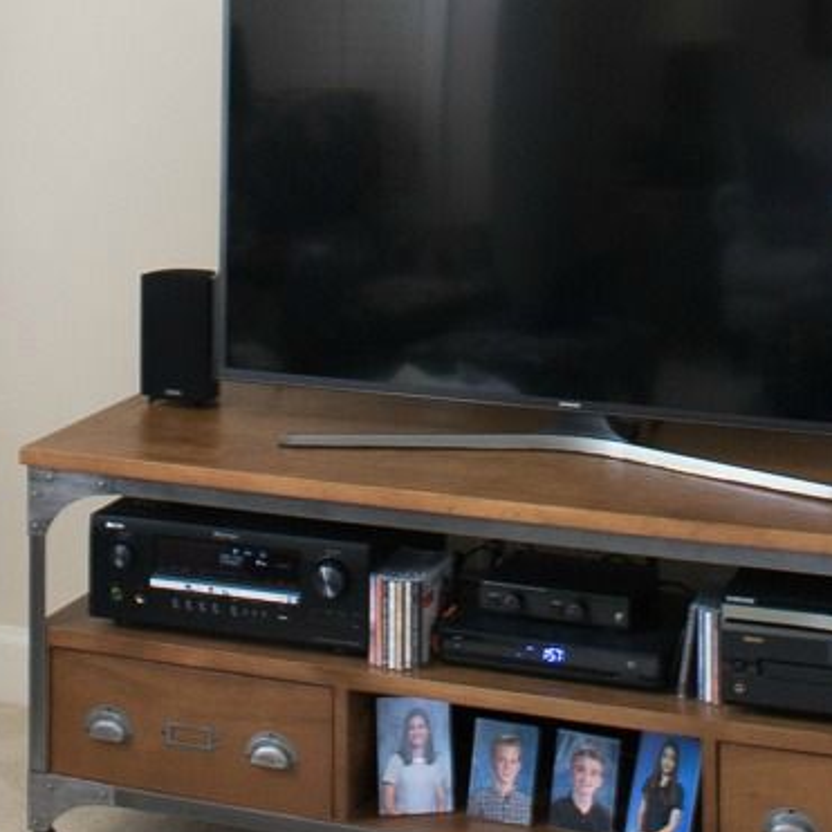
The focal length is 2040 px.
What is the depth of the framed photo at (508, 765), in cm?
288.5
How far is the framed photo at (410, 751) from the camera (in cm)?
289.6
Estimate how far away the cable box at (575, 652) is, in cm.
284.2
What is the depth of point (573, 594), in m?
2.871
